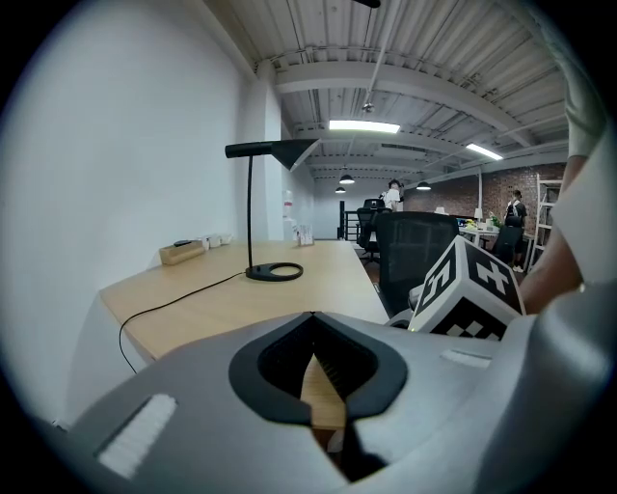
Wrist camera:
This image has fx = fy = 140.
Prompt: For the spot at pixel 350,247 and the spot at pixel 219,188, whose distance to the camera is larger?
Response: spot at pixel 219,188

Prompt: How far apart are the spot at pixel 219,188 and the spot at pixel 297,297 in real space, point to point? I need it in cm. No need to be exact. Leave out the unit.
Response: 114

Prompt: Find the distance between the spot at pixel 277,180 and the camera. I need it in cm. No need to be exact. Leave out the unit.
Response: 163

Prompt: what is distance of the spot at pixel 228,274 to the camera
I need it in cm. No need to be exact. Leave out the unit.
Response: 51

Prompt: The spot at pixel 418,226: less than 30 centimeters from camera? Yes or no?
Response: No.

